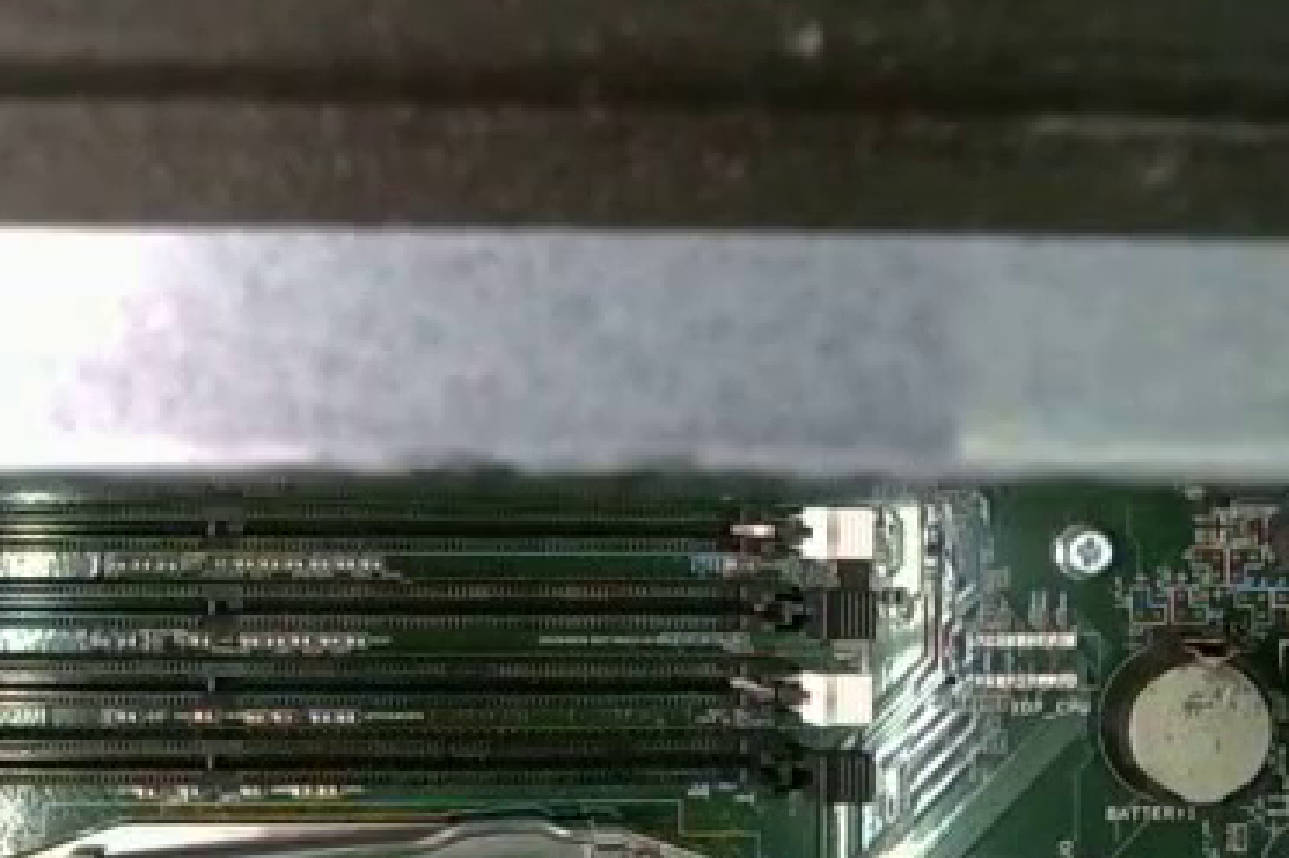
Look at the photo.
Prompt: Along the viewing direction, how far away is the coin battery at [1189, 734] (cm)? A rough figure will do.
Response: Close to 18 cm.

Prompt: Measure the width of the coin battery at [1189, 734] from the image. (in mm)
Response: 23 mm or so.

